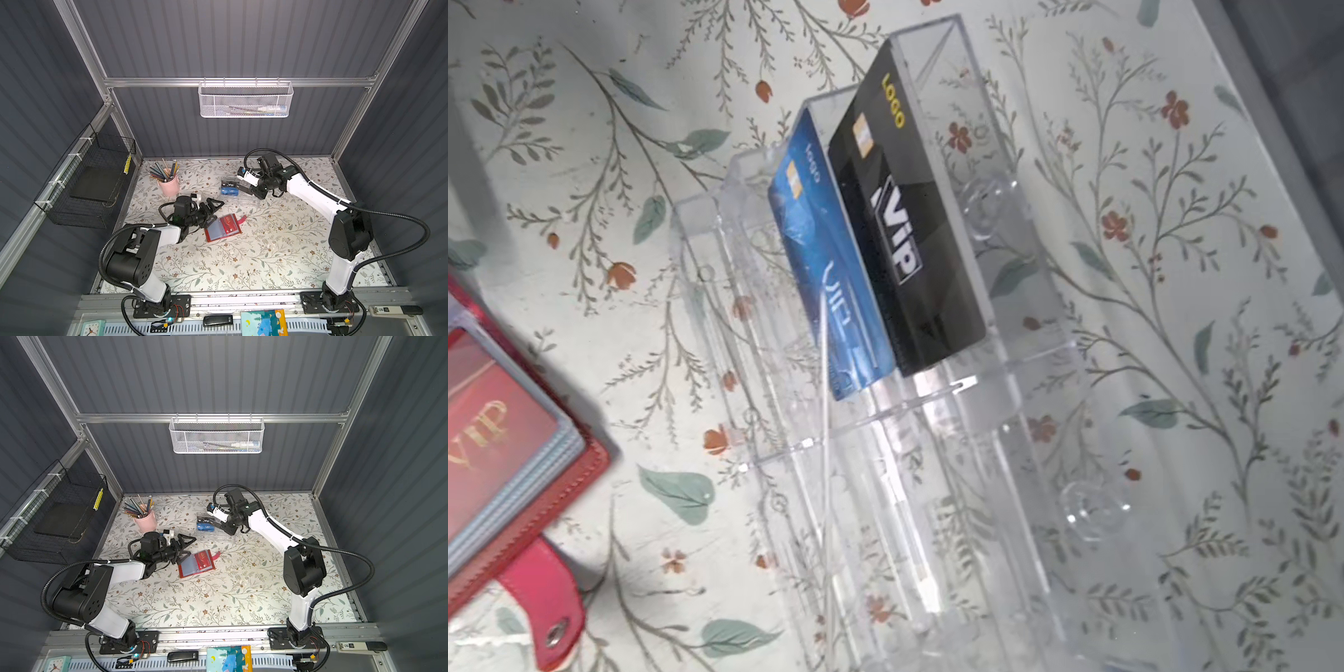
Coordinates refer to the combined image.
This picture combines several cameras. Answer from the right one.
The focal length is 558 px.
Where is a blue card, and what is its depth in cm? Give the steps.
Location: (825, 268)
Endpoints: (789, 142), (866, 386)
Span in pixels = √((866 - 789)² + (386 - 142)²) = 256 px
Physical span ≈ 8.5 cm
Depth = focal length × physical span / span in pixels = 558 × 8.5 / 256 = 18.5 cm
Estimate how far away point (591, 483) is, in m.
0.225
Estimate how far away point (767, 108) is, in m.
0.259
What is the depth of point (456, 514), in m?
0.205
